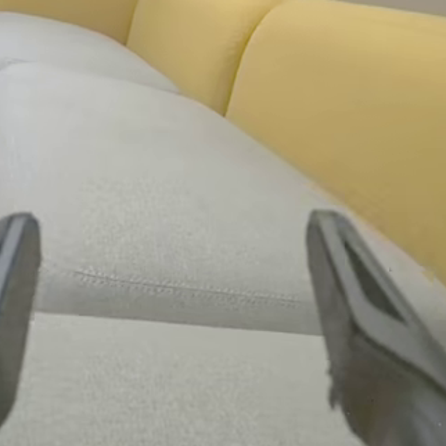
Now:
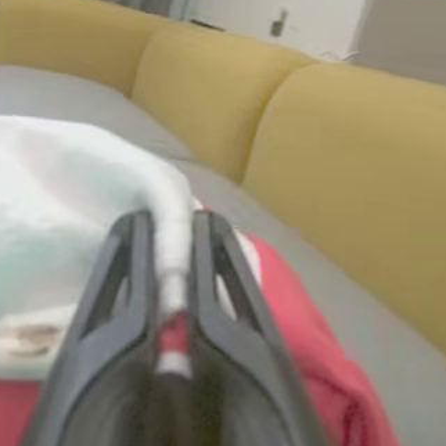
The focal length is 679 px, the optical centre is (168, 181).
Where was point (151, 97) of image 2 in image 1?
[144, 43]
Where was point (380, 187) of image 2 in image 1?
[343, 101]
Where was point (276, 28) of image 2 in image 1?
out of view
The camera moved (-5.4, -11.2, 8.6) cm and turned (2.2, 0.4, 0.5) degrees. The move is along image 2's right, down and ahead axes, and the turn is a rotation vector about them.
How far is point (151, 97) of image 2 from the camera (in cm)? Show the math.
Same point in image 1: (144, 43)
Lens distortion: small
Without the rotation = (144, 43) rotated by (-2.2, -0.4, -0.5) degrees = (138, 70)
Shift in y = 70 − 97 = -27 px
Pixels from centre = 70 − 181 = -111 px
Depth = (focal length × move down − pixels from centre × move ahead) / shift = (679 × (-11.2) − (-111) × 8.6) / (-27) = (-7604.8 − (-954.6)) / (-27) = -6650.2 / (-27) = 246.3 cm
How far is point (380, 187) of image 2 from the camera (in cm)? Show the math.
Same point in image 1: (343, 101)
Lens distortion: small
Without the rotation = (343, 101) rotated by (-2.2, -0.4, -0.5) degrees = (337, 126)
Shift in y = 126 − 187 = -61 px
Pixels from centre = 126 − 181 = -55 px
Depth = (focal length × move down − pixels from centre × move ahead) / shift = (679 × (-11.2) − (-55) × 8.6) / (-61) = (-7604.8 − (-473)) / (-61) = -7131.8 / (-61) = 116.9 cm
